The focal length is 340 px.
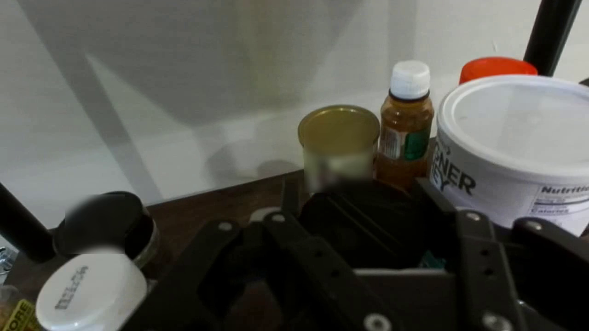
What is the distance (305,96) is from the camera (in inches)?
18.60

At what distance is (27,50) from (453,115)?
43.3 cm

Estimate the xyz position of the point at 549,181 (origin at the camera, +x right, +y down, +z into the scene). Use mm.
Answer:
(128, 8, 171)

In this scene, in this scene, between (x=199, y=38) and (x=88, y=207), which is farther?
(x=199, y=38)

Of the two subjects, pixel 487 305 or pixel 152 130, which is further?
pixel 152 130

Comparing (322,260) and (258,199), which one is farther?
(258,199)

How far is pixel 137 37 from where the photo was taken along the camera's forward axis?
0.382 m

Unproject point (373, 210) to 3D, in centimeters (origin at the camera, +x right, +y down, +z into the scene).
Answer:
(3.5, 2.0, 15.2)

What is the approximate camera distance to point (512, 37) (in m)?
0.478

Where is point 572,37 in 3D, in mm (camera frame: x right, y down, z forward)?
(407, -190, 499)

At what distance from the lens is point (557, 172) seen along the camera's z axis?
0.550 feet

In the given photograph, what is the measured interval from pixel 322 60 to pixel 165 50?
7.63 inches

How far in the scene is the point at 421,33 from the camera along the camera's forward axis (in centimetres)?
44.7

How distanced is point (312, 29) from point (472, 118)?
0.860 feet

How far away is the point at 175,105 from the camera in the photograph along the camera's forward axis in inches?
17.38

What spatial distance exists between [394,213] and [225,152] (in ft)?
1.273

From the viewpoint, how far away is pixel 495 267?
0.292 ft

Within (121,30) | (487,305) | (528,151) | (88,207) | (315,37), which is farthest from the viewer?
(315,37)

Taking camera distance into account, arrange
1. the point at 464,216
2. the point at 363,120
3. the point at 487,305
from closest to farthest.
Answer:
the point at 487,305 < the point at 464,216 < the point at 363,120

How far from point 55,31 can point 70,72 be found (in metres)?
0.046

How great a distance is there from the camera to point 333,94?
479mm

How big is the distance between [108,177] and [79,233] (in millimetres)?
310

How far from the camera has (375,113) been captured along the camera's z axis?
0.513 metres
